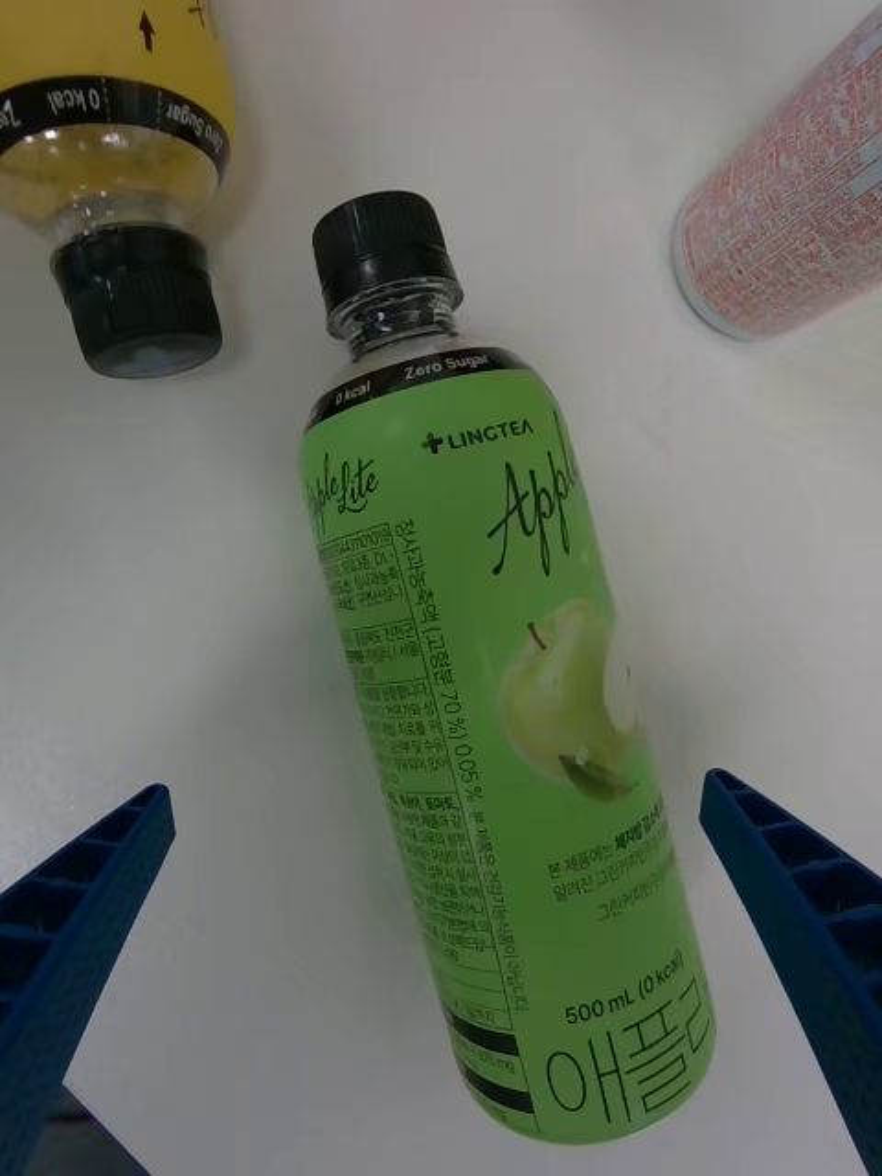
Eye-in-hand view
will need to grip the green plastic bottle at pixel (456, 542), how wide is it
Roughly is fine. 58 mm
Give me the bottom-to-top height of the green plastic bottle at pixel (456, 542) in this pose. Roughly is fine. 64 mm
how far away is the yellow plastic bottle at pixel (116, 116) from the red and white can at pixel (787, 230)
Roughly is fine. 151 mm
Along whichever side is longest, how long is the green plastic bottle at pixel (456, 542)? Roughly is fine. 203 mm
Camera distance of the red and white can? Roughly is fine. 173 mm
